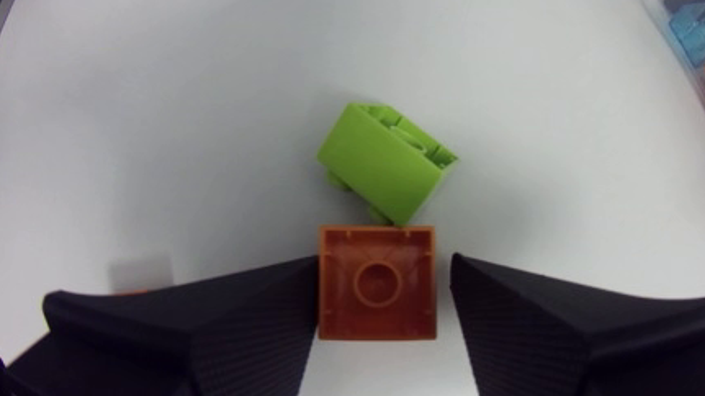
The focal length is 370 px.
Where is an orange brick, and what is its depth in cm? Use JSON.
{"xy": [378, 259], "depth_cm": 10.7}
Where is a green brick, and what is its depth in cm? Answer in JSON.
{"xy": [385, 159], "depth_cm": 9.6}
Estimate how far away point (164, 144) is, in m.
0.129
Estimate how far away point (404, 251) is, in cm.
11.3
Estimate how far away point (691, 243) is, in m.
0.125
